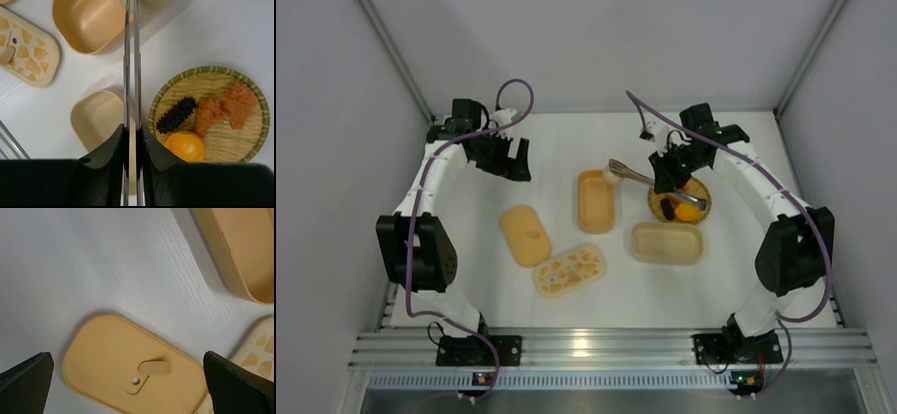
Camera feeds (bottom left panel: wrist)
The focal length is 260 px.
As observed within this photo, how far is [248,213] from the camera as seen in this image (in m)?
0.317

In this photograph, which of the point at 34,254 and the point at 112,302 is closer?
the point at 34,254

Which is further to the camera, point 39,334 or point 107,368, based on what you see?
point 107,368

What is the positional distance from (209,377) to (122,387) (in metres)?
0.189

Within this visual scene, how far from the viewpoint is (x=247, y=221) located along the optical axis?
319 mm

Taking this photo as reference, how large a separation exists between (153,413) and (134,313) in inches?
5.24

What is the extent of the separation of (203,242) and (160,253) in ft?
0.178

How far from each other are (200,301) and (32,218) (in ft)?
0.678

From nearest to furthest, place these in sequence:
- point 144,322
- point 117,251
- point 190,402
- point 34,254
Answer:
point 34,254
point 117,251
point 144,322
point 190,402

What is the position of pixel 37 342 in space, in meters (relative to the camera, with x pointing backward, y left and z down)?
(-0.278, 0.108, 0.035)

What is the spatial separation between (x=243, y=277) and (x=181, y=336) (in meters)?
0.106

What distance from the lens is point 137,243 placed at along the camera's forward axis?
0.948 feet

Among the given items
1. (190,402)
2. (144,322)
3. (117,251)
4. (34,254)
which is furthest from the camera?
(190,402)

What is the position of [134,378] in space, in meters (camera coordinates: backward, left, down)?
(-0.313, 0.003, 0.081)

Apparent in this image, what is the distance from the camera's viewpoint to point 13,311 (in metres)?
0.267

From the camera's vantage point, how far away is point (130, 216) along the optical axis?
282mm

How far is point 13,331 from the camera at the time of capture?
0.885ft

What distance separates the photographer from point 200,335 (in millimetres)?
331

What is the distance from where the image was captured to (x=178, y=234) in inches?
11.79

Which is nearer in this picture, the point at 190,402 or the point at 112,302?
the point at 112,302

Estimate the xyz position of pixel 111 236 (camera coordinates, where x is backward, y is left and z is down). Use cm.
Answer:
(-28.0, 2.7, -7.9)

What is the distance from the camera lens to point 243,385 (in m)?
0.098

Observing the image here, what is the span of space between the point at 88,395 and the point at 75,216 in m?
0.197
